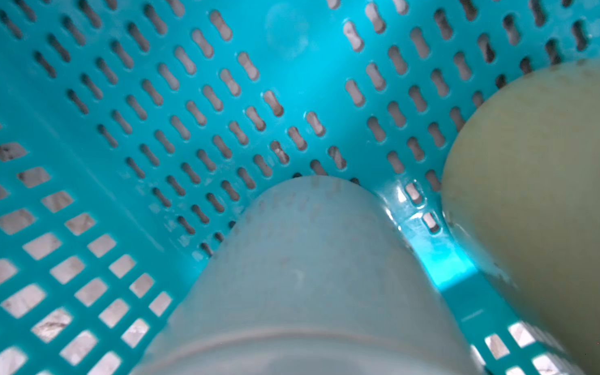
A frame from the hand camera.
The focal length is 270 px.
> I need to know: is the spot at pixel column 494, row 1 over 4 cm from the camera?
yes
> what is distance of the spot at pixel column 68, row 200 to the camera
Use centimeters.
12.5 cm
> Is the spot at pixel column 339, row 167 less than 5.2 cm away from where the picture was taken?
no
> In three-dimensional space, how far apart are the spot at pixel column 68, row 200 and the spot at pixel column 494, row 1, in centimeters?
18.1 cm
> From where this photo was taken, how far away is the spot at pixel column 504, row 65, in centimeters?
9.5 cm
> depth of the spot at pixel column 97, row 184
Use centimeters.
12.2 cm
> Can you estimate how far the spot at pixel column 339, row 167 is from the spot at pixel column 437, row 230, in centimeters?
5.2 cm
